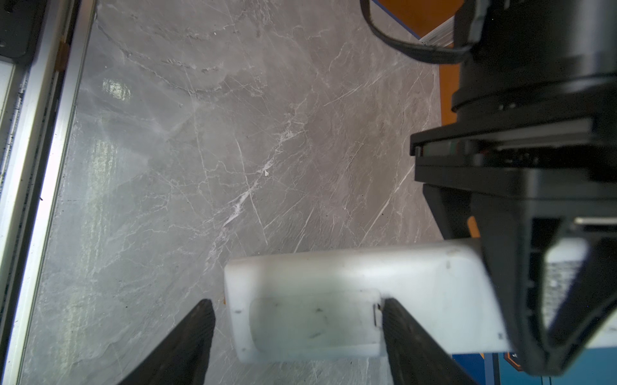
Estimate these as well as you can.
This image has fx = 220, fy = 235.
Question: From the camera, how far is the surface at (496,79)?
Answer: 8.2 cm.

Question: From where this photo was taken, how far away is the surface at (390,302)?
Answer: 9.1 cm.

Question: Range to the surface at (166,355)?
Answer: 6.3 cm.

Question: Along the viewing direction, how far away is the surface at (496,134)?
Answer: 8.3 cm.

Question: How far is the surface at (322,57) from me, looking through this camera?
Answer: 38.2 cm.

